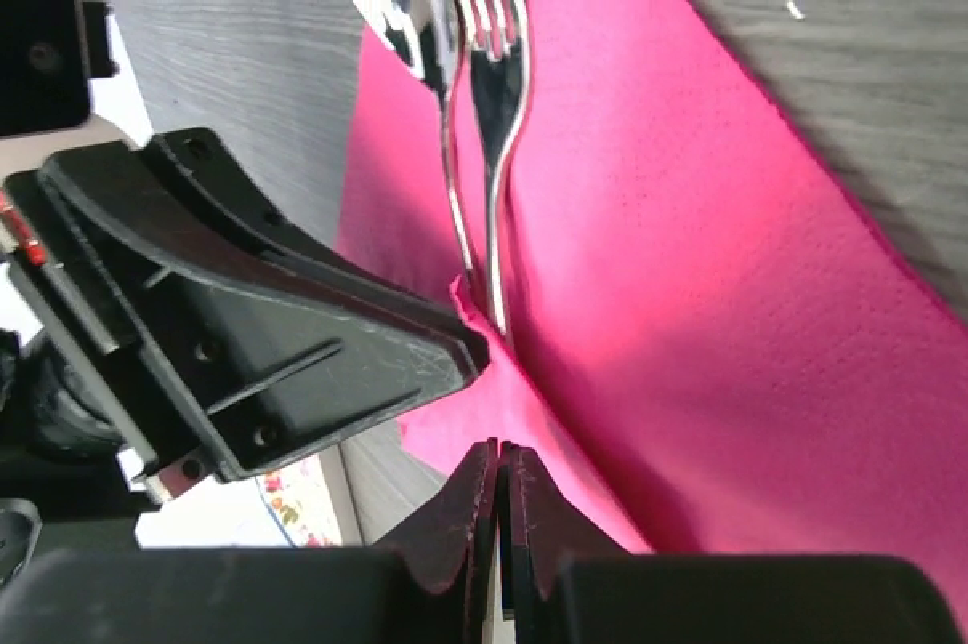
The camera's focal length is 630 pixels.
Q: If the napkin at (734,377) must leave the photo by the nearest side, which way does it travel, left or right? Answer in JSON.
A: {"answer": "right"}
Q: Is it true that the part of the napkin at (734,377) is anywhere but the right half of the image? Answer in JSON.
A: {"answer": "no"}
